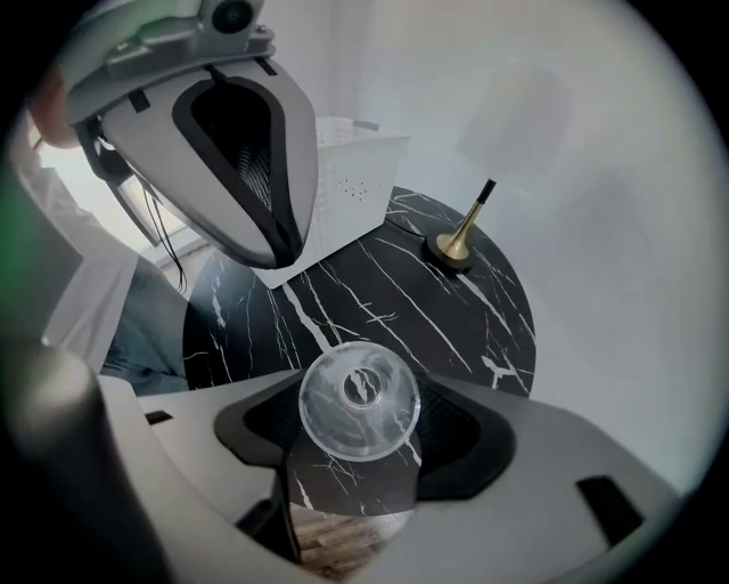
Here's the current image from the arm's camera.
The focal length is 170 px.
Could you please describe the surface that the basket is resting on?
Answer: A black tabletop with white marble-like veins.
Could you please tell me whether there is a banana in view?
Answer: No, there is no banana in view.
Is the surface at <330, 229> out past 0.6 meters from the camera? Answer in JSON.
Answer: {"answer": false}
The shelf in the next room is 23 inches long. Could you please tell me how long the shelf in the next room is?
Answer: The shelf in the next room is 23 inches long.
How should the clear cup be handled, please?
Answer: Gently, without squeezing too hard.
